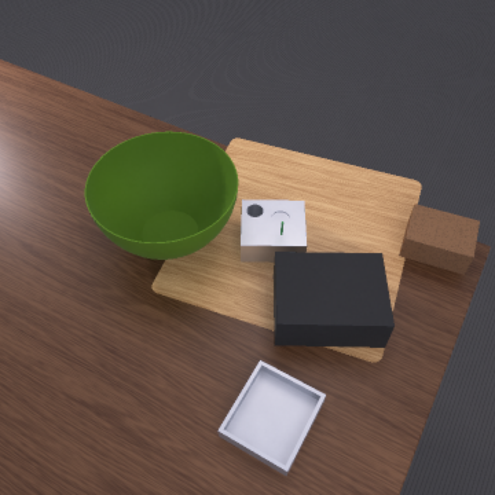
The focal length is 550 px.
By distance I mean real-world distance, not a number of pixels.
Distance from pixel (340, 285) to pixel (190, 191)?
346 millimetres.
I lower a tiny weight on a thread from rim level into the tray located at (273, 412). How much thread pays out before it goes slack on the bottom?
18 millimetres.
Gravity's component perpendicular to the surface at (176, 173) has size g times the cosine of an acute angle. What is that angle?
56°.
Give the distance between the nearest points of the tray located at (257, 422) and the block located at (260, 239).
200 millimetres.
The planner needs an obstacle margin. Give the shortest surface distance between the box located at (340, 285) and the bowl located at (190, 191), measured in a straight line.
93 millimetres.
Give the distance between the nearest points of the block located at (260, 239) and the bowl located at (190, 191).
30 millimetres.
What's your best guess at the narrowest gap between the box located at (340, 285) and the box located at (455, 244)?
67 millimetres.
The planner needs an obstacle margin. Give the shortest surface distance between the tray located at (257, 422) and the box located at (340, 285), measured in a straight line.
43 millimetres.
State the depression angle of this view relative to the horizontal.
53°.
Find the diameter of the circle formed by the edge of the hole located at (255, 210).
31 millimetres.
